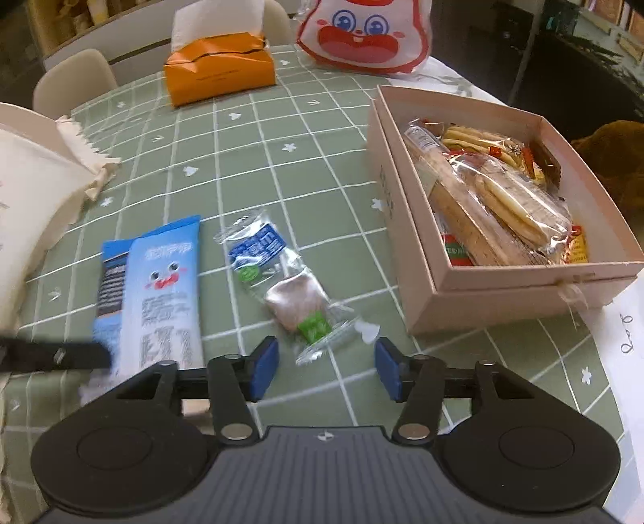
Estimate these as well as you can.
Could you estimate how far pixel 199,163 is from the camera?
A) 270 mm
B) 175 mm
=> A
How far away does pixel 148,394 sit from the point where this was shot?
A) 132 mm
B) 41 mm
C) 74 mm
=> C
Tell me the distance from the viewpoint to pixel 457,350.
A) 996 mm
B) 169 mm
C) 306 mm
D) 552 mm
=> B
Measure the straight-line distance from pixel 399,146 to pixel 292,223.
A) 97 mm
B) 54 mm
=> A
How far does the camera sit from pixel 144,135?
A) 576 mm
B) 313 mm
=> B
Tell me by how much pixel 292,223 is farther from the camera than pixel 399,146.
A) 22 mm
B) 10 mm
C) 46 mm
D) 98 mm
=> C
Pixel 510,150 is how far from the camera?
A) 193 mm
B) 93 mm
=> A
